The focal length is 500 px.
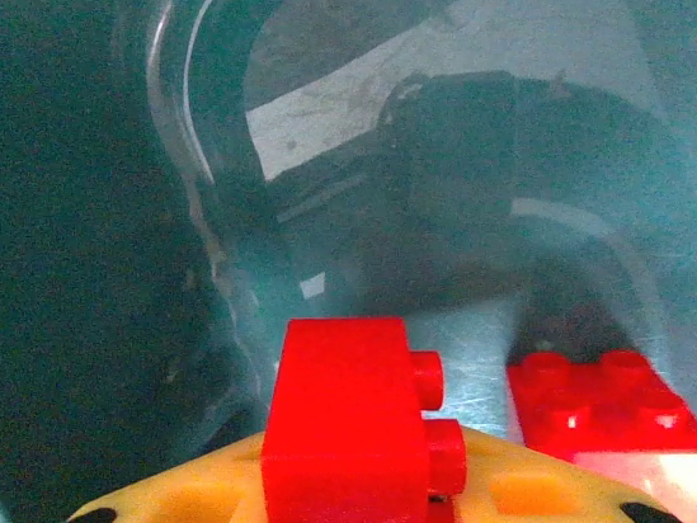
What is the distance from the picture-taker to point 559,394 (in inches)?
3.79

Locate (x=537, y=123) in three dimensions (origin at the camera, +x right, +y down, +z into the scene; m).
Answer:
(0.038, -0.028, 0.099)

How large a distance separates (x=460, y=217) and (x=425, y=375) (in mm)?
41

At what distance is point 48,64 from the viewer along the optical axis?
0.082m

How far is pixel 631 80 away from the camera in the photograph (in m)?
0.094

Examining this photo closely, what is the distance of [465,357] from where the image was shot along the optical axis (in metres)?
0.114

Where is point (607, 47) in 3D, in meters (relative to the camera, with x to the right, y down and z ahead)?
(0.050, -0.041, 0.093)

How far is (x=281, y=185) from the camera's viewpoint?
0.111 m

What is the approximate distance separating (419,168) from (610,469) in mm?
67

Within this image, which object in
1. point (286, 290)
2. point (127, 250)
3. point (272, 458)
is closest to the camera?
point (272, 458)

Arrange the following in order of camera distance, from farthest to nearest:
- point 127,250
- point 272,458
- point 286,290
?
point 286,290, point 127,250, point 272,458

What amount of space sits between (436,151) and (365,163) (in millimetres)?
15

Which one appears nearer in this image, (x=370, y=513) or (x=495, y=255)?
(x=370, y=513)

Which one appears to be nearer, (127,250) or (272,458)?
(272,458)

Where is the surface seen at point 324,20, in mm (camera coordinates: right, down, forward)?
(-5, -49, 100)

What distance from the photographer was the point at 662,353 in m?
0.106

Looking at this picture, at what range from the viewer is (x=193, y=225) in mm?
112

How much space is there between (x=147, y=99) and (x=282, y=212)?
0.118 feet

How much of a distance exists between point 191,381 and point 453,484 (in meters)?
0.061

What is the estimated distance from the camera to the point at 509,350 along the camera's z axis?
112mm

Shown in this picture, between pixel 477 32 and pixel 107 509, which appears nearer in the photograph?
pixel 107 509

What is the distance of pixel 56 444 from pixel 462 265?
0.267ft

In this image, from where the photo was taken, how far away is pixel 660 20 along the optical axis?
90 mm
